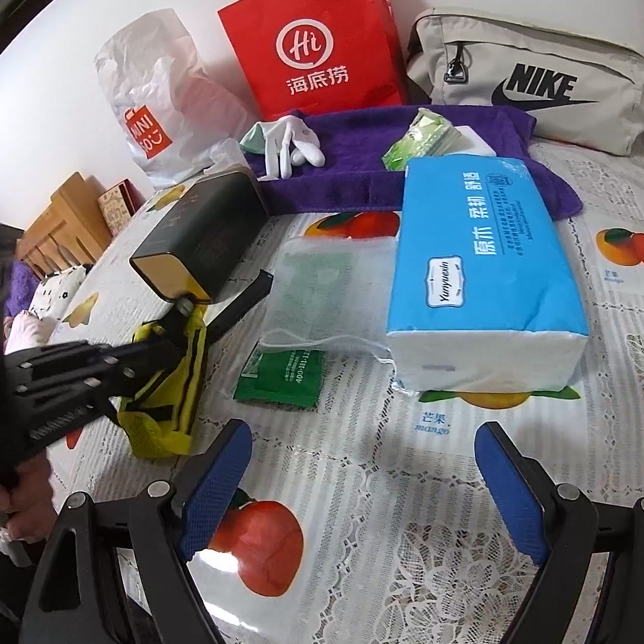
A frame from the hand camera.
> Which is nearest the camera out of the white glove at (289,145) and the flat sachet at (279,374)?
the flat sachet
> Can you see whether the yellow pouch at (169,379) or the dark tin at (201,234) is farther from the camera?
the dark tin
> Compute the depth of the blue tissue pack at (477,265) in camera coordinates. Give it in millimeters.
131 mm
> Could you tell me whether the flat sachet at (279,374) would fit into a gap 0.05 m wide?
yes
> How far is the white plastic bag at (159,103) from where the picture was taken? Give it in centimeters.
30.7 cm
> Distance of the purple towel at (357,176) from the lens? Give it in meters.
0.243 m
